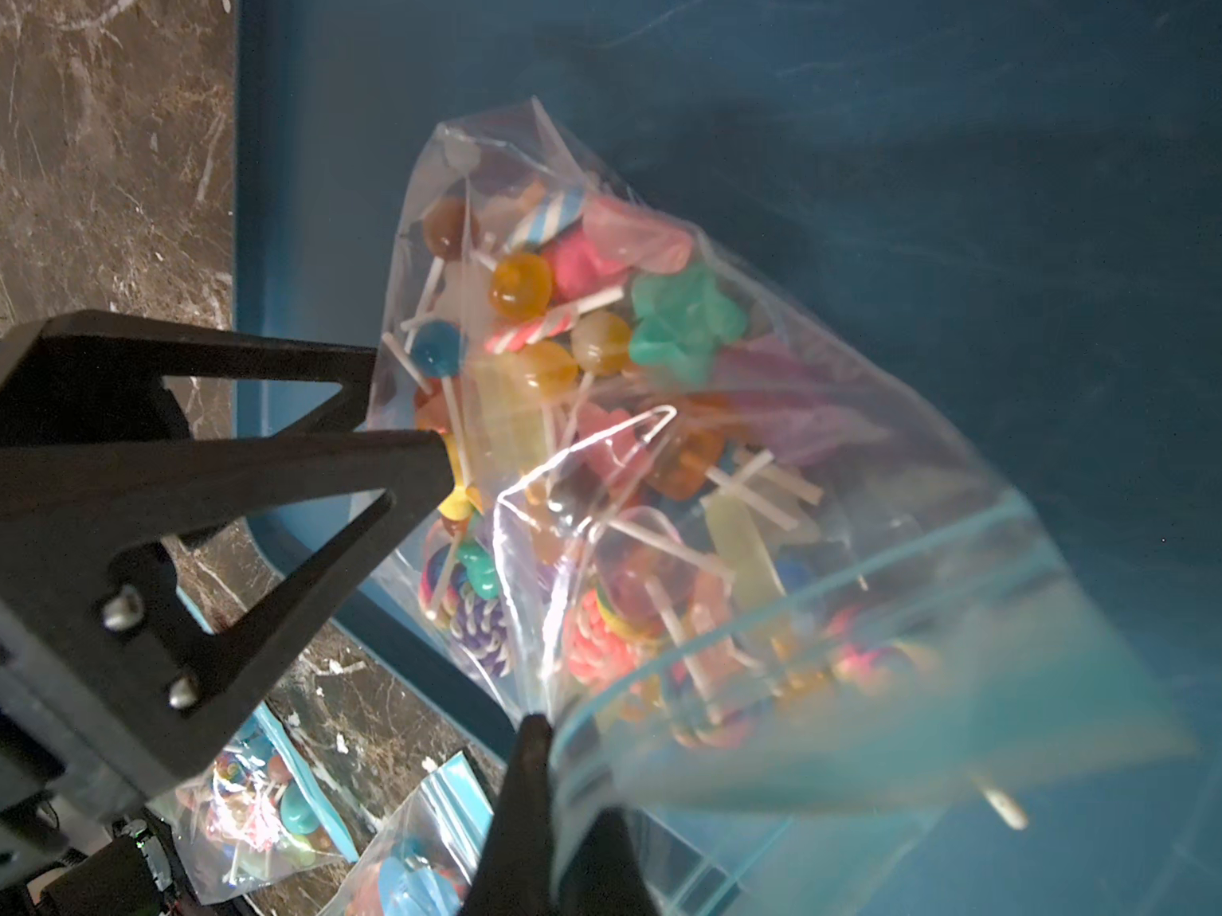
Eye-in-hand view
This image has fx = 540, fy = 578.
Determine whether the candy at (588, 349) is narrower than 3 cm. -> Yes
